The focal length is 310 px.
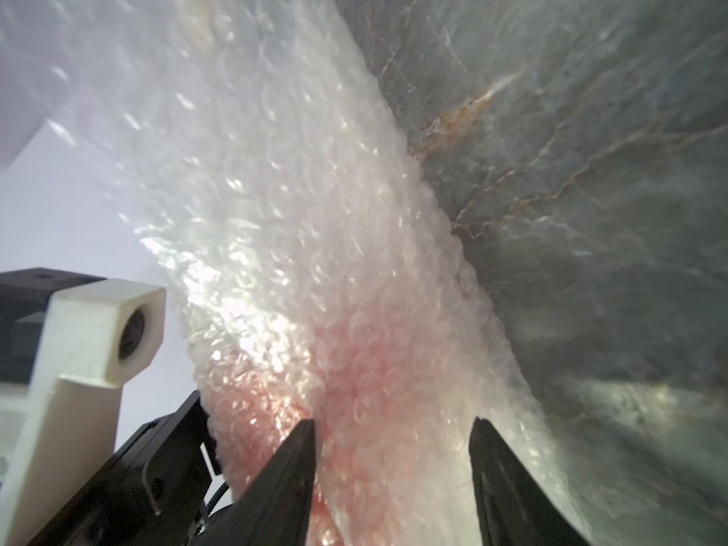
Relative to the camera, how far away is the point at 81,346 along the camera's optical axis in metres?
0.093

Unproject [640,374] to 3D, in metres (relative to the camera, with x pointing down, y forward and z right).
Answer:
(0.023, 0.069, 0.068)

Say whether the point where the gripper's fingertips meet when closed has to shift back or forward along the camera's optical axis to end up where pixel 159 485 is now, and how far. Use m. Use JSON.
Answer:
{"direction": "forward", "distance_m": 0.033}

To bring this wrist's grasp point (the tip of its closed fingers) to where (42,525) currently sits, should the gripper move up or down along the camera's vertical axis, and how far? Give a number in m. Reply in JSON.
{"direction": "down", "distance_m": 0.022}

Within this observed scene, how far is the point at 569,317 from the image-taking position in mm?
81

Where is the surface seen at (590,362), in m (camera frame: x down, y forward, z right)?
(0.023, 0.079, 0.062)

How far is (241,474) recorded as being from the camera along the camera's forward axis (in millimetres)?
110

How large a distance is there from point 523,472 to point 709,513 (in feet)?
0.140

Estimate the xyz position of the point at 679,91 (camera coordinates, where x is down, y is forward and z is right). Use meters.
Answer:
(-0.032, 0.053, 0.060)

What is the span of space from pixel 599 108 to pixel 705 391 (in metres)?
0.062

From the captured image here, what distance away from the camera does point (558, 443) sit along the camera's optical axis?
3.66 inches

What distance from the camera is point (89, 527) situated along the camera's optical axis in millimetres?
109

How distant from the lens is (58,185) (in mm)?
537

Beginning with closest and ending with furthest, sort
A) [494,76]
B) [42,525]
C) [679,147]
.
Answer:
[679,147] < [494,76] < [42,525]

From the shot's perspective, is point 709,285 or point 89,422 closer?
point 709,285

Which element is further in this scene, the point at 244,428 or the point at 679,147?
the point at 244,428

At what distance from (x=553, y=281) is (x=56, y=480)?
0.516 feet

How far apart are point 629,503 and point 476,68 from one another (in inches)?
4.81

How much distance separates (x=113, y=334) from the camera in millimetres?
96

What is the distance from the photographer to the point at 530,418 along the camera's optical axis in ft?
0.322

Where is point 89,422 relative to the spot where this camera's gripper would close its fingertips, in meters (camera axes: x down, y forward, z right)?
(-0.003, 0.013, -0.098)

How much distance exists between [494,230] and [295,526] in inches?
3.77

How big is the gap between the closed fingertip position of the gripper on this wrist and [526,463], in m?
0.048

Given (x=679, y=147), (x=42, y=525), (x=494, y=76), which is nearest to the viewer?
(x=679, y=147)

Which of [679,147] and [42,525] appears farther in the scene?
[42,525]

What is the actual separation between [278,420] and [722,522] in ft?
0.380

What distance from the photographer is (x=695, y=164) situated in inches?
2.08
